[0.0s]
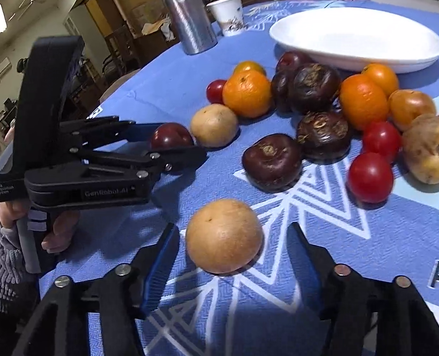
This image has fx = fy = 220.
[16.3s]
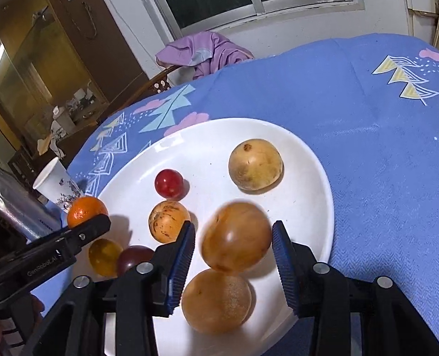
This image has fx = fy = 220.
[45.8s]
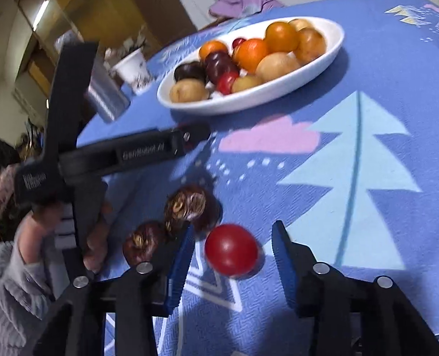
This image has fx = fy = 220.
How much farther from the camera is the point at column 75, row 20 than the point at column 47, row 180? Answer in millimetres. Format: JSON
{"answer_mm": 1012}

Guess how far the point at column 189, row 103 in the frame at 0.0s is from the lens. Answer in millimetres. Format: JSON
{"answer_mm": 263}

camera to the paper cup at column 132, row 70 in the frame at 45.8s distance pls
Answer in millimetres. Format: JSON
{"answer_mm": 385}

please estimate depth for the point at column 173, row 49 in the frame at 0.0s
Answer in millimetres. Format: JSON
{"answer_mm": 440}

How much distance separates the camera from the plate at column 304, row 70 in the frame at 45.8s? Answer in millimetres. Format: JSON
{"answer_mm": 157}

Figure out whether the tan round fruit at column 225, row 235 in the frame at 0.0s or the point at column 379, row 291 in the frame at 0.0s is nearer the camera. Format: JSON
{"answer": "point at column 379, row 291 in the frame at 0.0s"}

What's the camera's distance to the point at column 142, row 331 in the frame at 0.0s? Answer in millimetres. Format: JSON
{"answer_mm": 112}

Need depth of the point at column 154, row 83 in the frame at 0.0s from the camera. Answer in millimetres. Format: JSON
{"answer_mm": 351}

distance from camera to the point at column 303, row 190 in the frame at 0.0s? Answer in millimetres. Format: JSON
{"answer_mm": 140}

